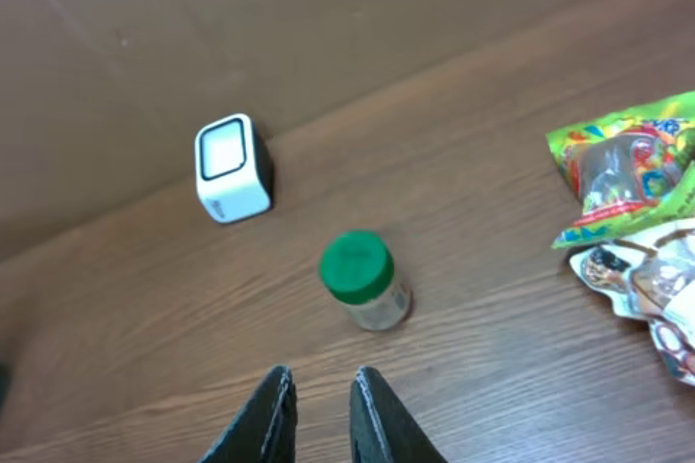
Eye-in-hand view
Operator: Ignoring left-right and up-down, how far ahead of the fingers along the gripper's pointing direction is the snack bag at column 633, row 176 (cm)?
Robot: Approximately 29.2 centimeters
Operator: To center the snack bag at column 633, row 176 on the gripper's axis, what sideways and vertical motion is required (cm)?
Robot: Right: 25.4 centimeters; down: 5.7 centimeters
